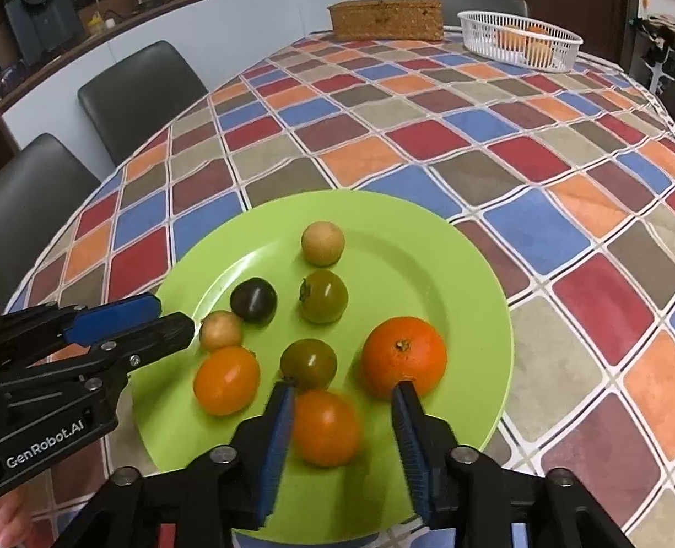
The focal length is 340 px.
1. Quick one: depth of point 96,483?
In camera coordinates, point 96,483 has a depth of 0.147 m.
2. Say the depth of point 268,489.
The range from the camera to point 268,489 is 0.071 m.
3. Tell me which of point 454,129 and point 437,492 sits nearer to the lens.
Looking at point 454,129 and point 437,492, what sits nearer the lens is point 437,492.
